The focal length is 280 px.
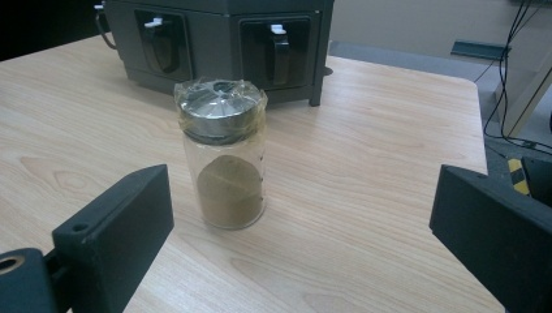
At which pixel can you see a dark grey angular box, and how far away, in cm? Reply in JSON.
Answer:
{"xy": [221, 39], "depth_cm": 34.7}

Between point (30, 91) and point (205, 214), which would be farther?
point (30, 91)

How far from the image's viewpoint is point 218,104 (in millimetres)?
195

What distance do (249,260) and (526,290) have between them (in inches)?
7.41

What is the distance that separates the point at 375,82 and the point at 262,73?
0.236m

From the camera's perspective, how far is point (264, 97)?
0.667 ft

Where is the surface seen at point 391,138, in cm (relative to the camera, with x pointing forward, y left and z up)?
(36.3, -14.9, 2.3)

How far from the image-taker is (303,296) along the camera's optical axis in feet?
0.670

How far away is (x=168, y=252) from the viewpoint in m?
0.234

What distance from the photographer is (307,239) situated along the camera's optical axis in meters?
0.244

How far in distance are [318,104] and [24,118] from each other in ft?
1.447

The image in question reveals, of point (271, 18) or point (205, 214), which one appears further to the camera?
point (271, 18)

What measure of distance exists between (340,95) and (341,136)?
122mm

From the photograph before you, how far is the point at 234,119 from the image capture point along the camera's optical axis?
188 mm

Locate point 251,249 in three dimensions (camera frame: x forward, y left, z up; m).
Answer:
(0.235, 0.020, -0.078)

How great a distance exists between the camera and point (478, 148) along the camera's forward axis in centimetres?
34.6

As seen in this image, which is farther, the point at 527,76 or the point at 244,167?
the point at 527,76

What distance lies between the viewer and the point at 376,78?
51.9cm
